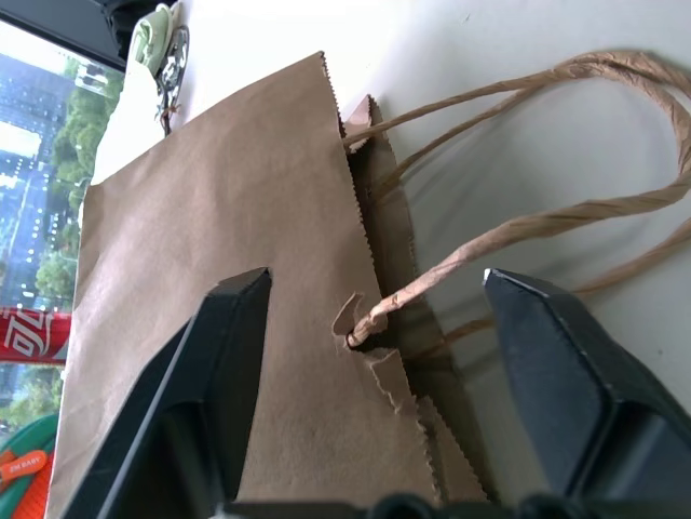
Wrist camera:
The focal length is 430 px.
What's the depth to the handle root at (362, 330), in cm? 11.5 centimetres.
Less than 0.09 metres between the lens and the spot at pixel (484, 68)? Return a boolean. False
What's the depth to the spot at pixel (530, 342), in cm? 8.3 centimetres.
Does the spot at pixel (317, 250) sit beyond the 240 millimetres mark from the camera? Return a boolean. False
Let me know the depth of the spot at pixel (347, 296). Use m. 0.125 metres.
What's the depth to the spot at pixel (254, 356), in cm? 8.8 centimetres.
